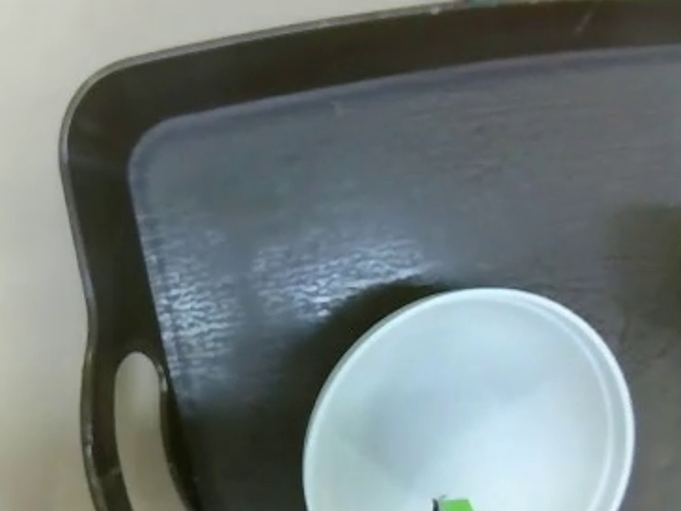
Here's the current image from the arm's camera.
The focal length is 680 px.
**I'd like to know which is nearer the camera: the bowl at (469, 454) or pixel (521, 107). Answer in a sentence.**
Comparing the bowl at (469, 454) with pixel (521, 107), the nearer to the camera is the bowl at (469, 454).

**I'd like the distance from the camera to the brown tray at (264, 193). I need it in inches. Answer in a sentence.**
From the viewpoint of this photo, the brown tray at (264, 193) is 9.7 inches away.

**How much distance separates the camera from pixel (180, 310) in inches? Answer in a sentence.**
The distance between the lens and pixel (180, 310) is 9.3 inches.

**Does pixel (45, 17) appear closer to the camera than pixel (629, 174) in this picture? Reply YES or NO.**
YES

